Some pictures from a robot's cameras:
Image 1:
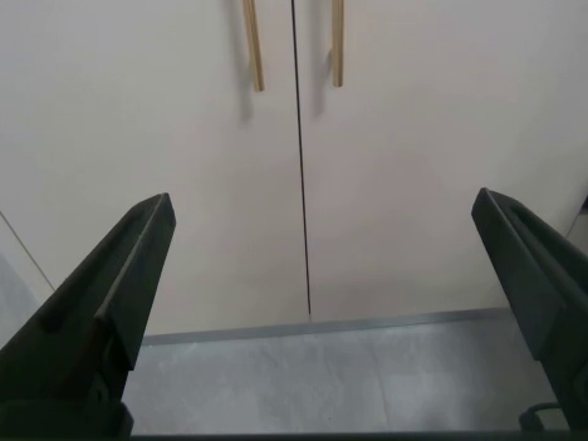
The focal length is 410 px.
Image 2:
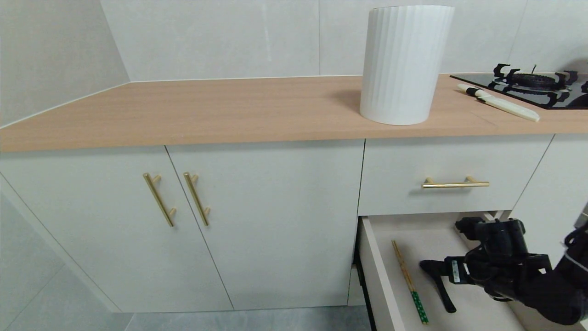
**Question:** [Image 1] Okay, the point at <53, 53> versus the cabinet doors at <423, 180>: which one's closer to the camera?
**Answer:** The point at <53, 53>.

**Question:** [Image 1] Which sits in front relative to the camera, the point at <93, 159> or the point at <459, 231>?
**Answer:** The point at <93, 159>.

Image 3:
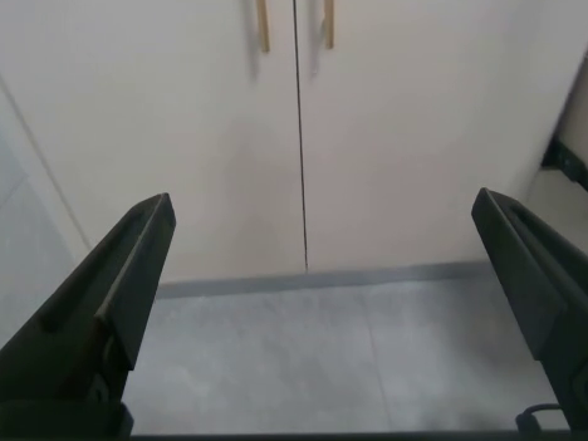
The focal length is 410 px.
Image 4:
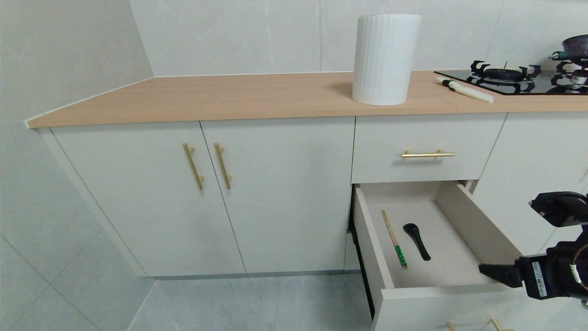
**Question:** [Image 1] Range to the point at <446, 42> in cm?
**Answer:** 38.5 cm.

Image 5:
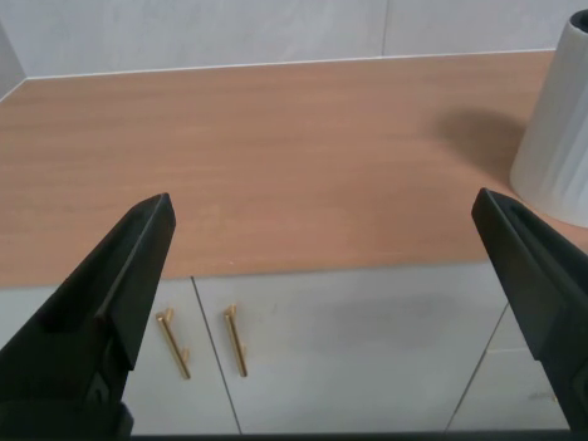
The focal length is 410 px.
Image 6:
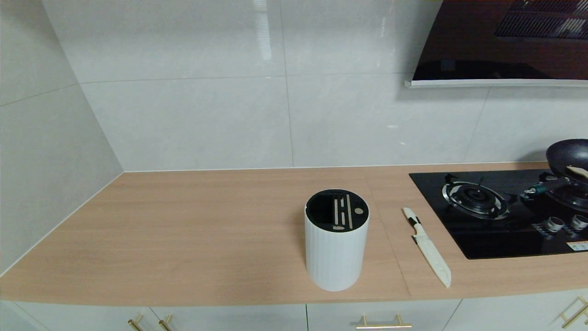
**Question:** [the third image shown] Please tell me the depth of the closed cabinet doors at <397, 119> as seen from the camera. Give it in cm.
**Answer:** 58.1 cm.

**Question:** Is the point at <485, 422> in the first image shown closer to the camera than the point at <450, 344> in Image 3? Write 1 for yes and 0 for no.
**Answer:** 1

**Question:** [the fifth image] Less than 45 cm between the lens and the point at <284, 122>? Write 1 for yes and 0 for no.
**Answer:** 0

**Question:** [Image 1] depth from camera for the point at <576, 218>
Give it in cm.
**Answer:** 57.2 cm.

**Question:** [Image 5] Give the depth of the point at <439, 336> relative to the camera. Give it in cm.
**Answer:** 54.1 cm.

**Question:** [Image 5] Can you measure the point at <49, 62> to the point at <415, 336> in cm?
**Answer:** 85.5 cm.

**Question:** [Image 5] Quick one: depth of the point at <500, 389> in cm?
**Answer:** 69.6 cm.

